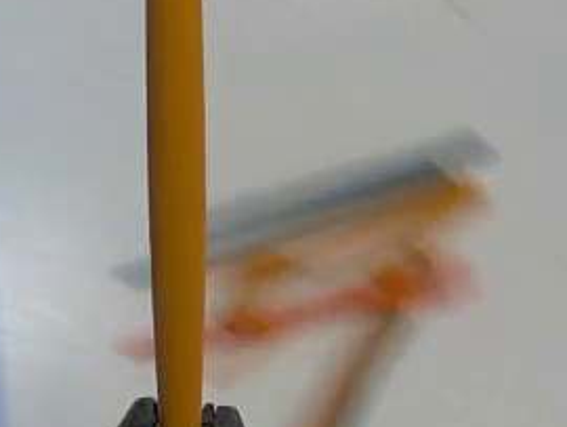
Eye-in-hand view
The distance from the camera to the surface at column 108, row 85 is 36 centimetres.
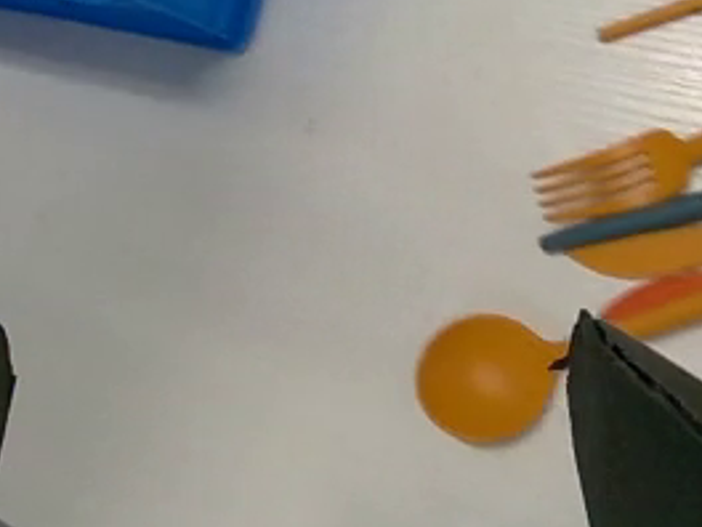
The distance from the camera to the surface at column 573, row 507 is 34 centimetres.
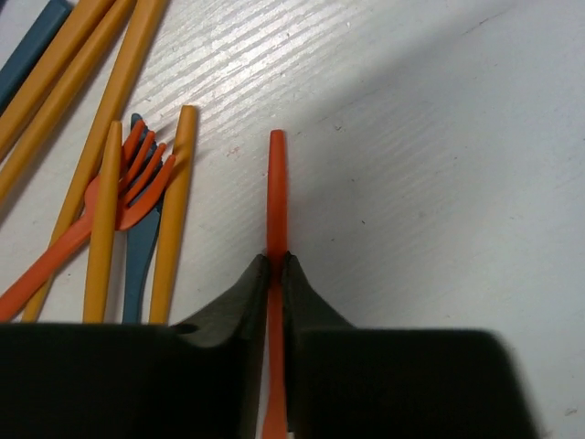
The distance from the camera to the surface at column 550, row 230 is 14 centimetres.
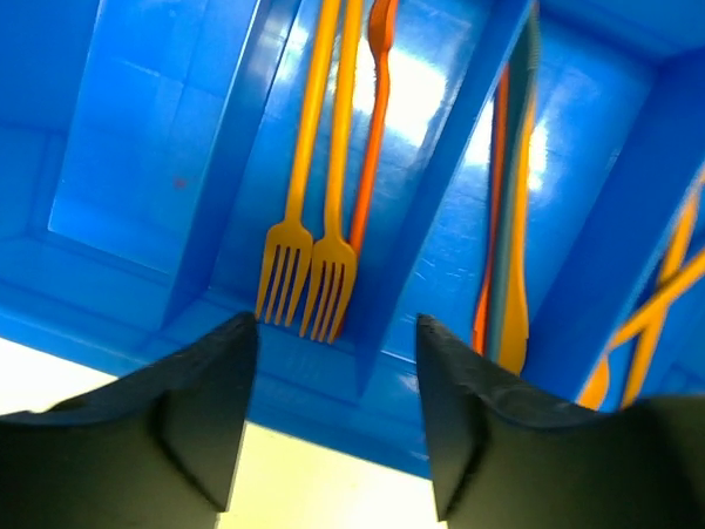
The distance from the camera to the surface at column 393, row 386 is 20 centimetres.
